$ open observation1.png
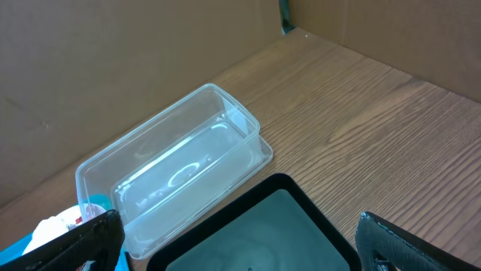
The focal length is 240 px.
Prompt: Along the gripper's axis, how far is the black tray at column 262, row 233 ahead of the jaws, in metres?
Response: 0.225m

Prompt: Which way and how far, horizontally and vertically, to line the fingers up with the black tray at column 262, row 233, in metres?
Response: right by 0.039m; down by 0.243m

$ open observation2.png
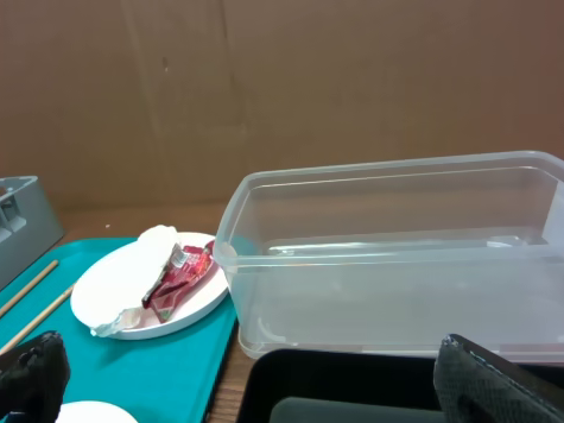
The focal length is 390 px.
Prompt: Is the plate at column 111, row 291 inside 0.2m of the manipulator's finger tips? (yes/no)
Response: no

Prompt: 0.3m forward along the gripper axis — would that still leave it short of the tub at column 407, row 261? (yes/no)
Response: no

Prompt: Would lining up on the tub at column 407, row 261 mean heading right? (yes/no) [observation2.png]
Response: yes

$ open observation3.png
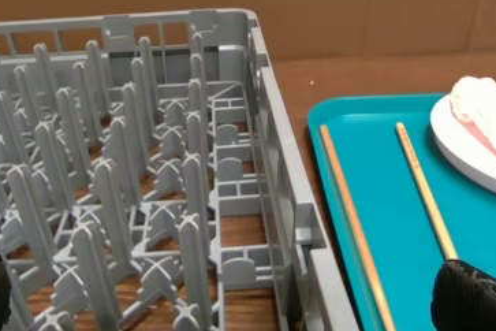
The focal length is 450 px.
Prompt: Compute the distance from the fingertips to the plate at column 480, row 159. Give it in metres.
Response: 0.339m

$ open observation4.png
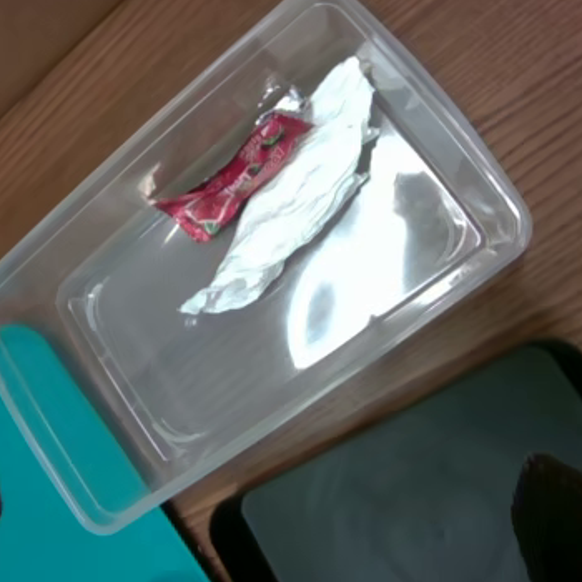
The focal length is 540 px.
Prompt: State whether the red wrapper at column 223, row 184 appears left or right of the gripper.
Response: left

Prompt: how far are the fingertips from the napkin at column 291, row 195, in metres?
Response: 0.284m

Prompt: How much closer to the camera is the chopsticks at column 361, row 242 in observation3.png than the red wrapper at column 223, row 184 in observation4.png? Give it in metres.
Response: 0.061m

